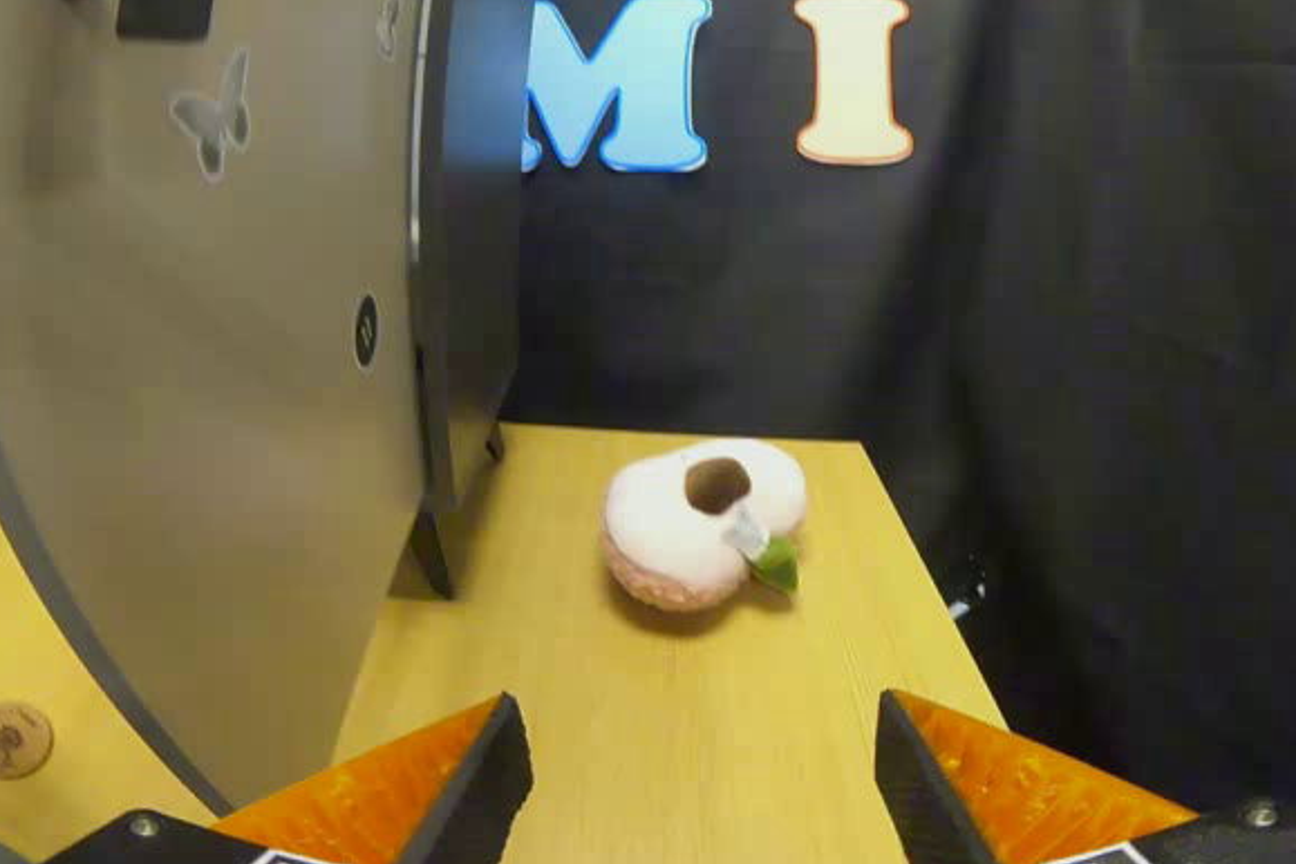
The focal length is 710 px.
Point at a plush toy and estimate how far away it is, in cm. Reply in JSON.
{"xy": [706, 529], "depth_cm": 51.1}
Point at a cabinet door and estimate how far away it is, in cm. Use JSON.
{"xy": [207, 233], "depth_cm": 17.9}
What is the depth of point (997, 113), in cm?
86.8
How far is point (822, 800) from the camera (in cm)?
36.9
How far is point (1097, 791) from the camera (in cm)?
8.8
